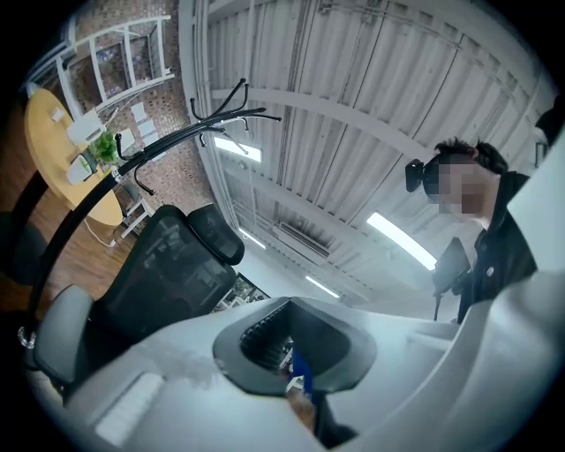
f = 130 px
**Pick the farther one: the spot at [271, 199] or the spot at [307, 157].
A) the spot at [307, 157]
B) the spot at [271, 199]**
B

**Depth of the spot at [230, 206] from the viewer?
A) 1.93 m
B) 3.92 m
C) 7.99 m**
B

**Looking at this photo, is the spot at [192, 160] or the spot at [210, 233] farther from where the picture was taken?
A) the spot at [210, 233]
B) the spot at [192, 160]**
B

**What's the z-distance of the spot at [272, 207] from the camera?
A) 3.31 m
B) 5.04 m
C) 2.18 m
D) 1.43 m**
A

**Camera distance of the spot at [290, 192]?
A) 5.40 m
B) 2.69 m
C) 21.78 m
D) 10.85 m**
B

